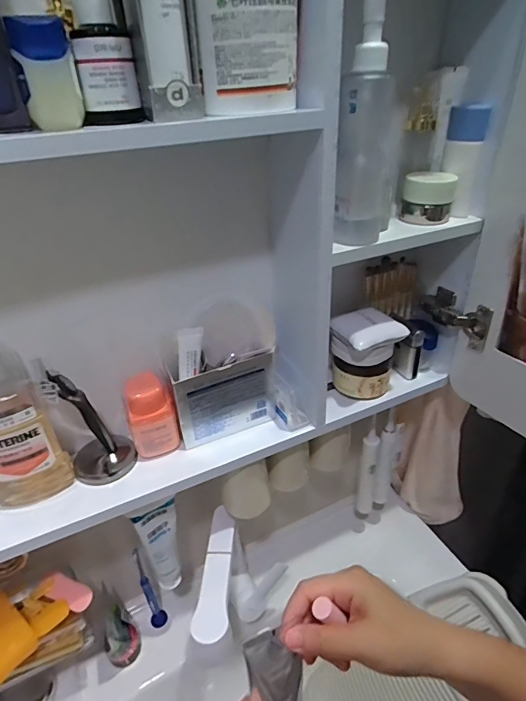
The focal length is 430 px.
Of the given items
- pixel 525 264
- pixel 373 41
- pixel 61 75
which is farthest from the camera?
pixel 525 264

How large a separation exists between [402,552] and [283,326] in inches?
20.30

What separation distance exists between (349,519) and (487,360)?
0.414 metres

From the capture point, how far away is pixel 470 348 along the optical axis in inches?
21.58

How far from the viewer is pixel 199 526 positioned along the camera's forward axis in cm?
68.8

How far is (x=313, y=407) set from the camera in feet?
1.724

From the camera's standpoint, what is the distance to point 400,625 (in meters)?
0.329

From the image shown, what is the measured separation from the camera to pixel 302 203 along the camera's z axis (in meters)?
0.416

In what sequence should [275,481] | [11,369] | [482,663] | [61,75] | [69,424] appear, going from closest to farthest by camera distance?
[61,75] → [482,663] → [11,369] → [69,424] → [275,481]

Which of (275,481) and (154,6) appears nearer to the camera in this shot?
(154,6)

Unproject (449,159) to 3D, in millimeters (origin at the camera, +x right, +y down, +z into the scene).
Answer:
(210, -216, 486)

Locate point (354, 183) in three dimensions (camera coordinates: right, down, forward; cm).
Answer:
(8.7, -15.9, 40.9)

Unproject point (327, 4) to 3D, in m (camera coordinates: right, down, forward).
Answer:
(0.047, -0.252, 0.313)

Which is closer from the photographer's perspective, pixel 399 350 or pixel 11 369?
pixel 11 369

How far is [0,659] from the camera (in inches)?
17.90

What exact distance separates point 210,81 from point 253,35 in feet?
0.140

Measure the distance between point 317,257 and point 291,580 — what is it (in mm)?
574

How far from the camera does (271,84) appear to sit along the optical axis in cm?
32.3

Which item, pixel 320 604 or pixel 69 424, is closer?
pixel 320 604

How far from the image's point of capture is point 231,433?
20.38 inches

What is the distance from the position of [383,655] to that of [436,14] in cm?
62.3

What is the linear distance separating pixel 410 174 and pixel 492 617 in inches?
23.23

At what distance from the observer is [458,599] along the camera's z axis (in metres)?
0.618
